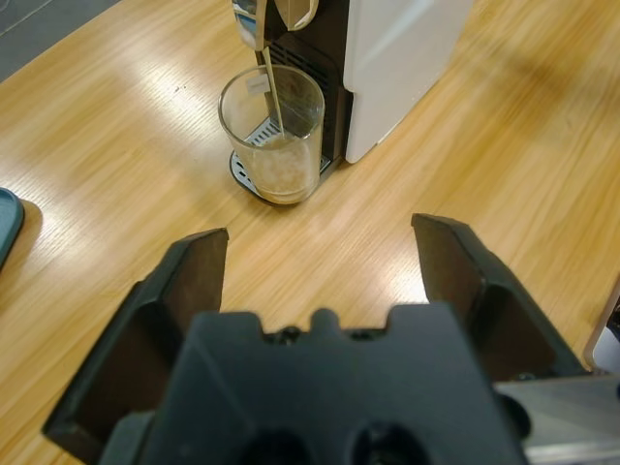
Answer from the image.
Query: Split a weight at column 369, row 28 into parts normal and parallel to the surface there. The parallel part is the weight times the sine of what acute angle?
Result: 89 deg
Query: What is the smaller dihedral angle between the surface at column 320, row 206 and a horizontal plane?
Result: 0 deg
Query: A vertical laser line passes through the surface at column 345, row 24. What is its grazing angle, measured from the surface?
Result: 2 deg
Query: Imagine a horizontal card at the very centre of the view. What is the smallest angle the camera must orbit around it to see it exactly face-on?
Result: 22 deg
